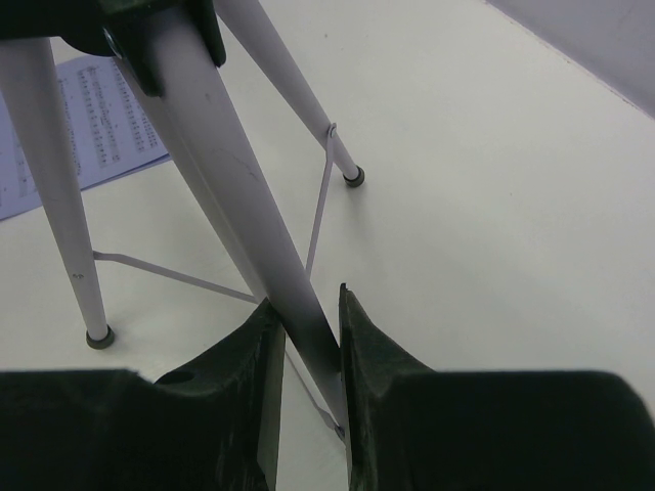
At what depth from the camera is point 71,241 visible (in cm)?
17.8

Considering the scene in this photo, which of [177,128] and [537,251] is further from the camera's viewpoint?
[537,251]

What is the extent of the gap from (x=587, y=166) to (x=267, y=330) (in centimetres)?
40.6

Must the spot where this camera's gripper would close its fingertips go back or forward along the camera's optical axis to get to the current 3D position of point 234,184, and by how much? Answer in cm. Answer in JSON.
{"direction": "back", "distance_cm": 5.1}

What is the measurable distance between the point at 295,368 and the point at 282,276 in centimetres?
21.8

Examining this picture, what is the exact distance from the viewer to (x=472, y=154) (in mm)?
404

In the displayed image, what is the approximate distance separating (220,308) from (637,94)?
48.7 centimetres

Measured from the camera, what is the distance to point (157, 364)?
323 millimetres

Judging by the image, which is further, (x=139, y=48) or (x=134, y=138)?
(x=134, y=138)

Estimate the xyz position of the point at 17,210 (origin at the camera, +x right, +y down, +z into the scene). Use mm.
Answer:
(-314, -38, 399)

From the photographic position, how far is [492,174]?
0.392 metres

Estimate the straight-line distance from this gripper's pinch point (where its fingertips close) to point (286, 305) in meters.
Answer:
0.027

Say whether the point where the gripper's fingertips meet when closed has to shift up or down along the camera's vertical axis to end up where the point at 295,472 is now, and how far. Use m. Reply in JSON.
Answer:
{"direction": "down", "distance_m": 0.140}

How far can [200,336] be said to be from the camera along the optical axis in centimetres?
33.2

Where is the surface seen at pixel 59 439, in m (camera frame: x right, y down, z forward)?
(-0.021, 0.015, 0.031)

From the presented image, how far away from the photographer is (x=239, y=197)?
100 millimetres

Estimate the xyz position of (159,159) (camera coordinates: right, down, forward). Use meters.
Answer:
(-0.180, -0.093, 0.420)

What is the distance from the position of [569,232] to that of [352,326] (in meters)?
0.329

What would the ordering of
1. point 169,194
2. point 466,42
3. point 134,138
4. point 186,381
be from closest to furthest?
point 186,381, point 169,194, point 134,138, point 466,42

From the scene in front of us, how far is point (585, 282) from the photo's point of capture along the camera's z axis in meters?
0.336

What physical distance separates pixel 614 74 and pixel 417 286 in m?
0.347

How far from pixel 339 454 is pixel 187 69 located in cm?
27.8

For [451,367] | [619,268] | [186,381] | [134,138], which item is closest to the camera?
[186,381]

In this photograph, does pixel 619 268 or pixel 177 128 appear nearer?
pixel 177 128

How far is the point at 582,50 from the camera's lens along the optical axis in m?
0.461

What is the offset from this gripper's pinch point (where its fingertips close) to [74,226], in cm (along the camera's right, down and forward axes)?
(-10.4, -2.9, 2.1)

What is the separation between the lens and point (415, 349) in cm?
31.8
